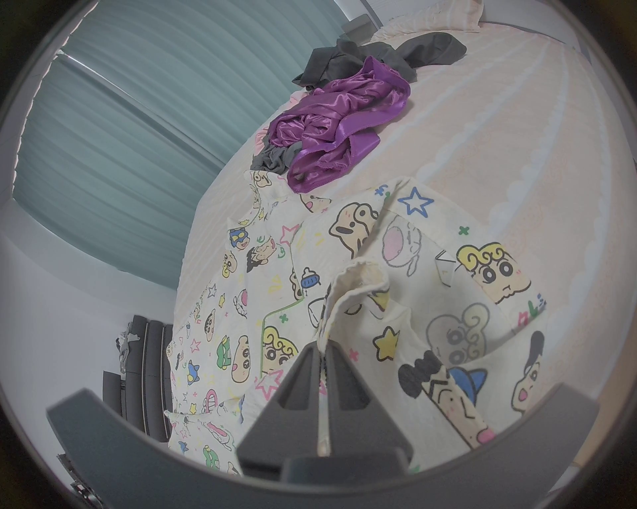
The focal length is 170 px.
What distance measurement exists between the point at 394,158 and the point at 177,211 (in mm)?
1815

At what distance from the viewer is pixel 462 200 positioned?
0.106 m

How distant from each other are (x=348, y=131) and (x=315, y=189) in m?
0.087

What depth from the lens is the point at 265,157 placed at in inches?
12.24

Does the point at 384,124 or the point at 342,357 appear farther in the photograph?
the point at 384,124

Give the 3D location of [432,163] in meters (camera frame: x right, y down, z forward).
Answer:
(0.109, -0.088, 0.135)

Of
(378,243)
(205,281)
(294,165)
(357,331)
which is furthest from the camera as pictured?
(205,281)

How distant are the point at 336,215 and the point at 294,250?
52mm

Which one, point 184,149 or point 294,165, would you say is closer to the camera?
point 294,165

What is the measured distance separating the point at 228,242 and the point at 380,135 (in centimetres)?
28.6

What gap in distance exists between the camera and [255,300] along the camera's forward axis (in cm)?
18.7

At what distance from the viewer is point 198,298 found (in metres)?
0.331

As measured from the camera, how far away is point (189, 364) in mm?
228

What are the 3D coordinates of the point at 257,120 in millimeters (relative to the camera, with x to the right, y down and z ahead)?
(-485, -1061, 1102)

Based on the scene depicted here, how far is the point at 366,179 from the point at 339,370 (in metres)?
0.179

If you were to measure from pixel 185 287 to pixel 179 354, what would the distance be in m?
0.212

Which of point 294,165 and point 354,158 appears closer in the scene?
point 354,158

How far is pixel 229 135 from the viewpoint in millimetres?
1086

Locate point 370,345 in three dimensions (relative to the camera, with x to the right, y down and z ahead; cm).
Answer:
(3.3, 5.7, 9.8)

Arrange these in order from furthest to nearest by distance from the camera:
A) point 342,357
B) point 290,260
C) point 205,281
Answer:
point 205,281 → point 290,260 → point 342,357

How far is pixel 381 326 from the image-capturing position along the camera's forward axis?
0.099 m

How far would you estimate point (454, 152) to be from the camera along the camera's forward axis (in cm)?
12.3

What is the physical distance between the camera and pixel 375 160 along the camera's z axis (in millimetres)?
180
